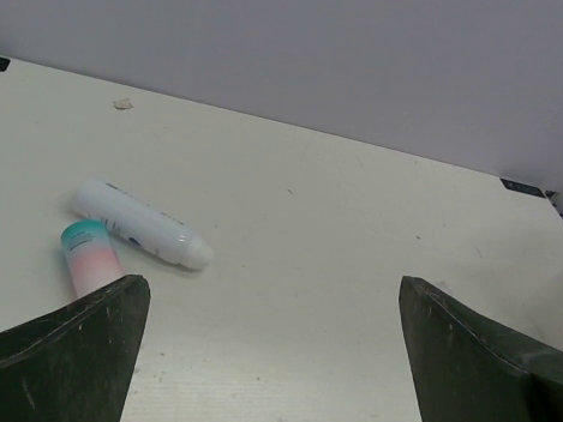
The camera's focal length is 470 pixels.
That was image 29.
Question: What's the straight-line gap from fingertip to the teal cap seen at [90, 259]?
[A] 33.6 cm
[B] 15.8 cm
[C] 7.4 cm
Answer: A

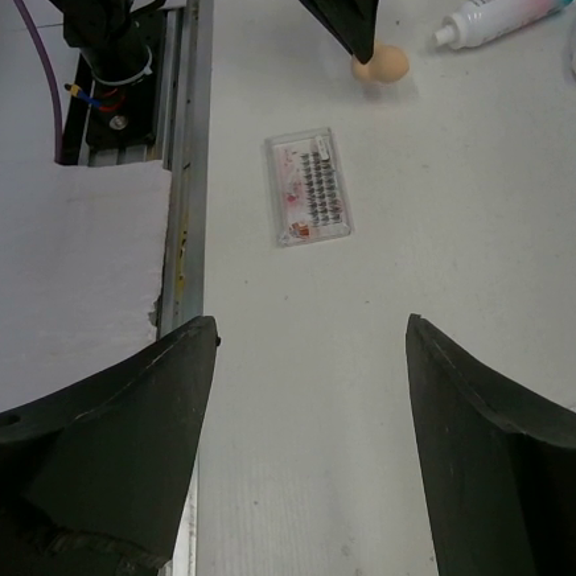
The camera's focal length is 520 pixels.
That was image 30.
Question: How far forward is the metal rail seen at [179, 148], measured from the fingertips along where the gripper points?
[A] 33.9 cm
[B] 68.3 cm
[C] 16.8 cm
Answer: A

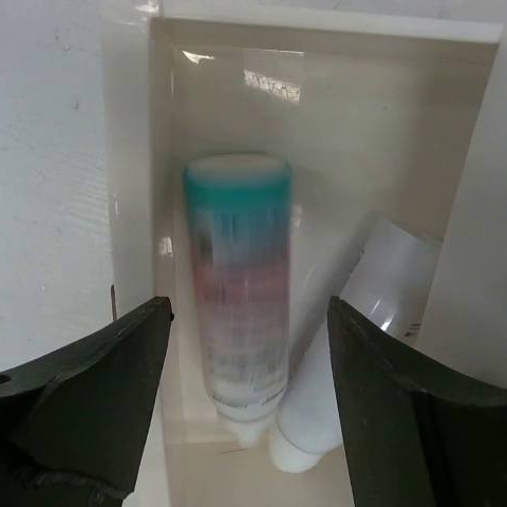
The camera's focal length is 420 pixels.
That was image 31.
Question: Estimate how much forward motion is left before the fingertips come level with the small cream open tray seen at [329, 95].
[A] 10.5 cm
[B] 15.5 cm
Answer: A

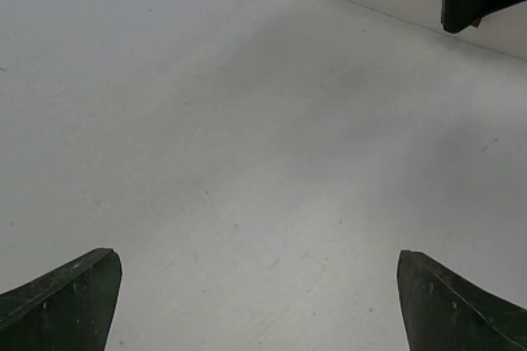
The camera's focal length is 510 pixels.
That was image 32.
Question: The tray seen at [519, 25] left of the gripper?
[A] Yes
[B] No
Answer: B

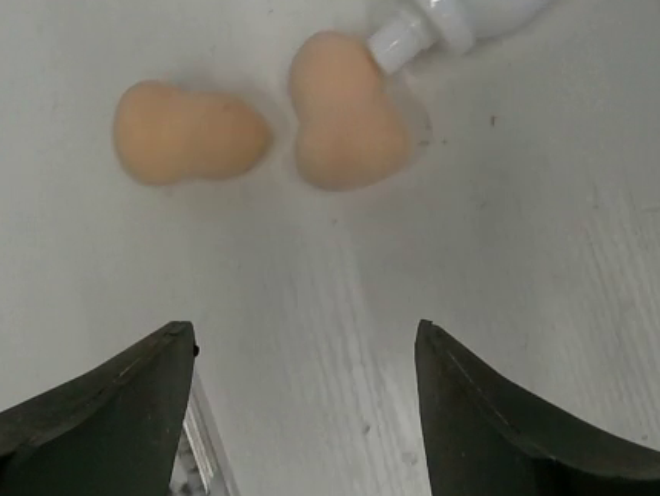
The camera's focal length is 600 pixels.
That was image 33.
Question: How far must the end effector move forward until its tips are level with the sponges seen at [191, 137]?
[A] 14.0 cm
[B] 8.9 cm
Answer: B

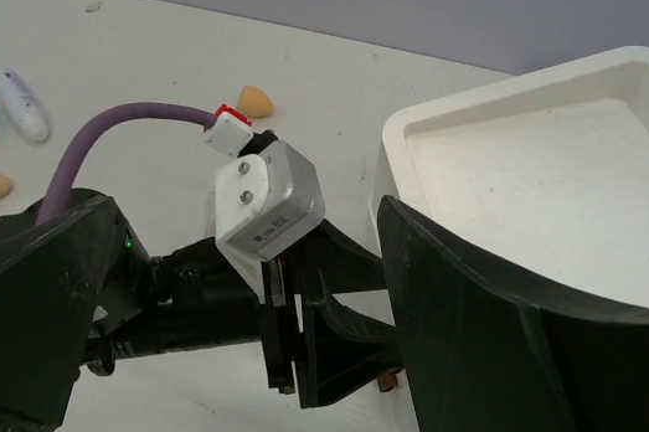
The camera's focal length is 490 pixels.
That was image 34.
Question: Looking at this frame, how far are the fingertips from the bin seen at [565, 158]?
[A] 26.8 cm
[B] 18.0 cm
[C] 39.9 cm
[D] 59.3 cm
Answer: A

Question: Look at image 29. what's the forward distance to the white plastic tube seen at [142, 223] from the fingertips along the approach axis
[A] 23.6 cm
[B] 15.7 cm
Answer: A

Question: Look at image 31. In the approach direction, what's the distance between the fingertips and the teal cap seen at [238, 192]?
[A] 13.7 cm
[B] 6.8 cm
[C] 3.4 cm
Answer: C

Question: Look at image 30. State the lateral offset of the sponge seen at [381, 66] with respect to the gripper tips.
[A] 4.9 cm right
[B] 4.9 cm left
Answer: A

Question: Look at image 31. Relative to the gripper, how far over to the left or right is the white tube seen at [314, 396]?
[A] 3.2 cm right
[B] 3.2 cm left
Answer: A

